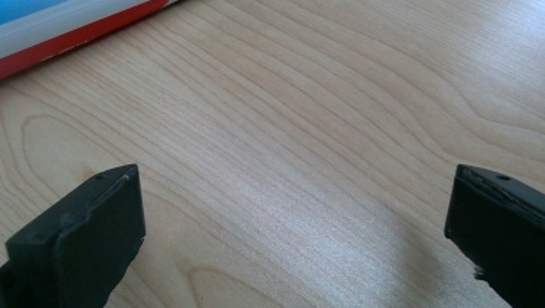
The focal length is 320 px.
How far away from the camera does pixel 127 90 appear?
142 mm

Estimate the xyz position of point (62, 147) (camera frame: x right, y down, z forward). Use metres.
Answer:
(-0.086, -0.003, 0.127)

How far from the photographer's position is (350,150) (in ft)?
0.41

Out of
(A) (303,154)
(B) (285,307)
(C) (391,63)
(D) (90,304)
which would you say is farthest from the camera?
(C) (391,63)

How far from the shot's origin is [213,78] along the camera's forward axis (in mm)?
145

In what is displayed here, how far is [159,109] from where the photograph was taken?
13.7 centimetres

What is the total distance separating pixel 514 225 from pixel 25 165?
15.9 cm

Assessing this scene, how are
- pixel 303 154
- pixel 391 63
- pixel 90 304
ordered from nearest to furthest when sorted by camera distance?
pixel 90 304 < pixel 303 154 < pixel 391 63

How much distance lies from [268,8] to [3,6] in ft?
0.38

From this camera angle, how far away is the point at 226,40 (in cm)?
15.8

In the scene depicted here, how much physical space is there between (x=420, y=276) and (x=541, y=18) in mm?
153

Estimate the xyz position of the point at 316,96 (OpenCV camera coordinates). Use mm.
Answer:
(19, -25, 140)

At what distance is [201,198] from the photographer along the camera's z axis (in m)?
0.12

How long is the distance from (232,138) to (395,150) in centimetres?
6.5

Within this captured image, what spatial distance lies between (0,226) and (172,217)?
62 millimetres

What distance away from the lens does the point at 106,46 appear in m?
0.16

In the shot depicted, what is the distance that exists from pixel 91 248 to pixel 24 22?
11.9cm

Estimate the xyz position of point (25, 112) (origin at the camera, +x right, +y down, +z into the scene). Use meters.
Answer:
(-0.108, -0.018, 0.137)

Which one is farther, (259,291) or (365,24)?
(365,24)

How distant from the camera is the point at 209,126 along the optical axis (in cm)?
13.2

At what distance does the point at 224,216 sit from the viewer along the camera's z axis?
0.370ft

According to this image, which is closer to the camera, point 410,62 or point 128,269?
point 128,269

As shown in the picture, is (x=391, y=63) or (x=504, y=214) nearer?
(x=504, y=214)
